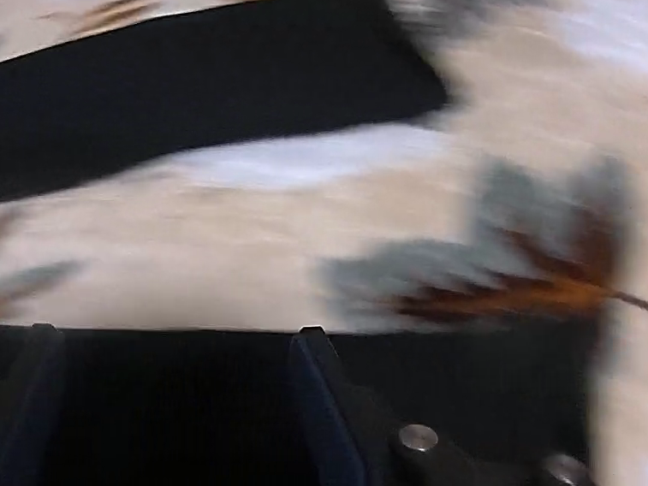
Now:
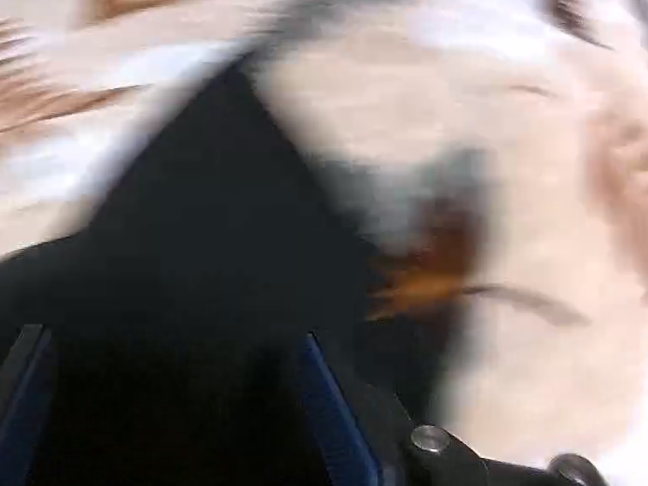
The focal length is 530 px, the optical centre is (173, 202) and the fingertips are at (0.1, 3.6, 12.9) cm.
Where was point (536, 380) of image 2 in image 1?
out of view
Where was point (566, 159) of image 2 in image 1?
out of view
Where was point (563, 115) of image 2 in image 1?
out of view
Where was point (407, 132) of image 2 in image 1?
[554, 139]
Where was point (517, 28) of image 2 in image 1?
[646, 39]
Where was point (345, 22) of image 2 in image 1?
[490, 21]
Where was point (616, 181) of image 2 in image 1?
out of view
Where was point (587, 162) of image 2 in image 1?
out of view
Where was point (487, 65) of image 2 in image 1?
[623, 76]
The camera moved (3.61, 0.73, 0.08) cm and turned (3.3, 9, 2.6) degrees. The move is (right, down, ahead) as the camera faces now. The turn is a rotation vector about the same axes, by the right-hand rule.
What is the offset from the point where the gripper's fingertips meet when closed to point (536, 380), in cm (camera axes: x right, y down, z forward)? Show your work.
Match in image 1: out of view, so can't triangulate
Estimated depth ≈ 14.1 cm
Right of the camera ≈ 12.3 cm
Down from the camera ≈ 6.0 cm
From the fingertips = (right, down, depth) - fingertips = (12.3, 6.0, 14.1) - (0.1, 3.6, 12.9) = (12.2, 2.4, 1.2) cm
Would the fingertips close on that exact spot? no
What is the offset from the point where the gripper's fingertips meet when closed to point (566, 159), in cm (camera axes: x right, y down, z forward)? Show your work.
Match in image 1: out of view, so can't triangulate
Estimated depth ≈ 18.5 cm
Right of the camera ≈ 17.3 cm
Down from the camera ≈ -1.9 cm
From the fingertips = (right, down, depth) - fingertips = (17.3, -1.9, 18.5) - (0.1, 3.6, 12.9) = (17.2, -5.5, 5.6) cm
Would the fingertips close on that exact spot? no
